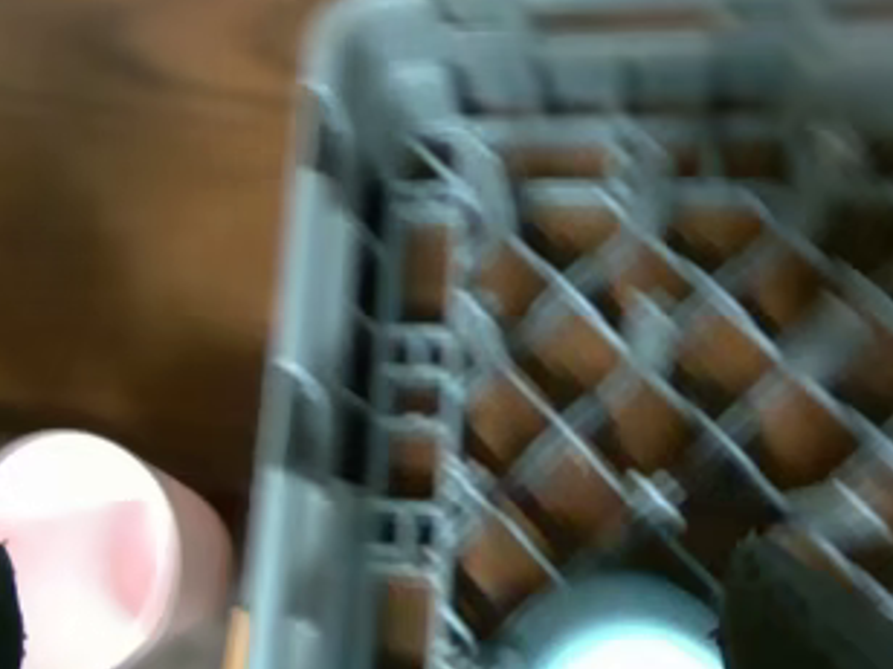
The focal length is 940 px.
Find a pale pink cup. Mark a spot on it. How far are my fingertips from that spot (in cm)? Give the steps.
Where the fingertips would meet: at (377, 621), depth ≈ 9.5 cm
Pale pink cup: at (114, 537), depth ≈ 33.1 cm
Forward = object depth - fingertip depth = 33.1 - 9.5 = 23.6 cm
Right of the fingertips ≈ -9.3 cm
Down from the fingertips ≈ 5.7 cm
Straight-line distance = sqrt(forward^2 + right^2 + down^2) = sqrt(23.6^2 + (-9.3)^2 + 5.7^2) = 26.0 cm
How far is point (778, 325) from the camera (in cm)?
34.4
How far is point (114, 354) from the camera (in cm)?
40.5
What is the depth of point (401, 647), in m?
0.340
